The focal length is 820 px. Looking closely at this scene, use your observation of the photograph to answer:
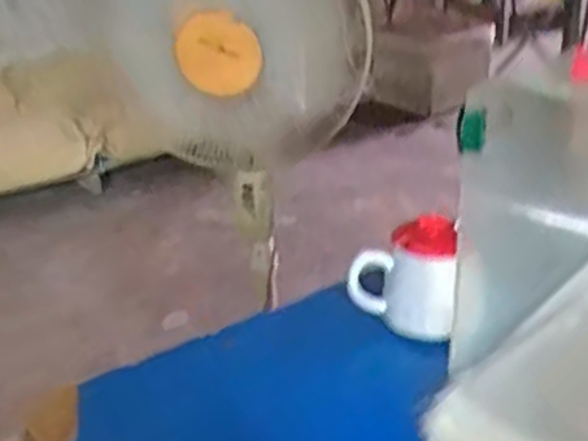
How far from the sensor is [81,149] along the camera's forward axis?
2700mm

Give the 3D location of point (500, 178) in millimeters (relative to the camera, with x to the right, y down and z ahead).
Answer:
(166, -34, 656)

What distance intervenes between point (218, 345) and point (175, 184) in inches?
76.97

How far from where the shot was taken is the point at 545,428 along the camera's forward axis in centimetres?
74.8

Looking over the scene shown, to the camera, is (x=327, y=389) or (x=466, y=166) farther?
(x=327, y=389)

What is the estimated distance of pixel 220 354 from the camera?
2.599ft

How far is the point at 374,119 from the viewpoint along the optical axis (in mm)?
2839

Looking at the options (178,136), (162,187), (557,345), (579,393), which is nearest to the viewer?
(557,345)

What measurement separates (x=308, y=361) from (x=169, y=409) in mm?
144

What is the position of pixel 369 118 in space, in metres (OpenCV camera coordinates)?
(0.262, -0.354, 2.847)

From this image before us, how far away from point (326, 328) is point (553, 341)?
217mm

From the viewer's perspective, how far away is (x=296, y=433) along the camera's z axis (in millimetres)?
846

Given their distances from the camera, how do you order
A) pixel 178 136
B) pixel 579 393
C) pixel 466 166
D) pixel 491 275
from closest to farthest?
pixel 466 166 → pixel 491 275 → pixel 579 393 → pixel 178 136

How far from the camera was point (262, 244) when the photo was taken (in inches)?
59.41

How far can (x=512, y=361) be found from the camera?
71.9cm

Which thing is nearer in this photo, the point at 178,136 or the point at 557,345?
the point at 557,345

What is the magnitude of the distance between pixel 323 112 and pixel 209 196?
3.998 feet

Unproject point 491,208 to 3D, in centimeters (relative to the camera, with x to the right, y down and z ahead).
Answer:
(16.4, -1.0, 67.5)

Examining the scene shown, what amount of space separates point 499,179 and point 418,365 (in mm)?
246

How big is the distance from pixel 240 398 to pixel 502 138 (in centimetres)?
37.5

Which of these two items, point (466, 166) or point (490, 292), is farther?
point (490, 292)

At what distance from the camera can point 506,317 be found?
724 mm

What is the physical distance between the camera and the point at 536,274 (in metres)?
0.75
